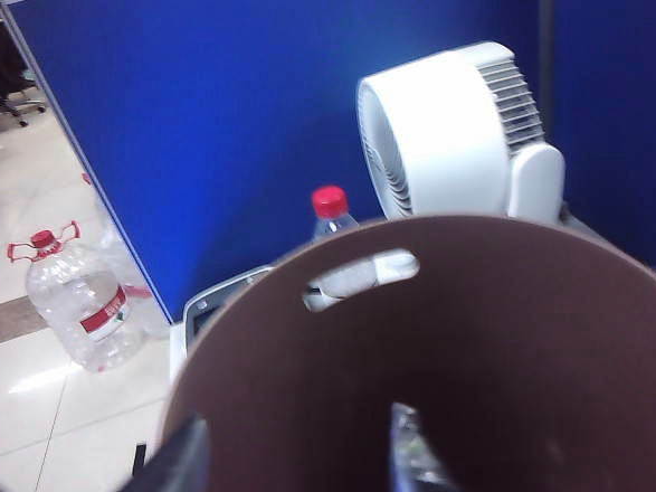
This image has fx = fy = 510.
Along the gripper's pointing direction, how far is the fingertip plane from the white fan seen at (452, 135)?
Approximately 385 mm.

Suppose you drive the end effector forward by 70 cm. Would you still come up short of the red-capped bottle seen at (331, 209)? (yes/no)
No

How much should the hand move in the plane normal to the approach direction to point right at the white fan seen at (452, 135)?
You'd move 99 mm right and 97 mm down.

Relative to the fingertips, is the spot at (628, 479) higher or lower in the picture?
In the picture, the spot at (628, 479) appears lower than the fingertips.

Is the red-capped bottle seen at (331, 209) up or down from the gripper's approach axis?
It's down.

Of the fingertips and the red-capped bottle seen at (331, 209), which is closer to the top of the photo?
The red-capped bottle seen at (331, 209) is closer to the top edge than the fingertips.

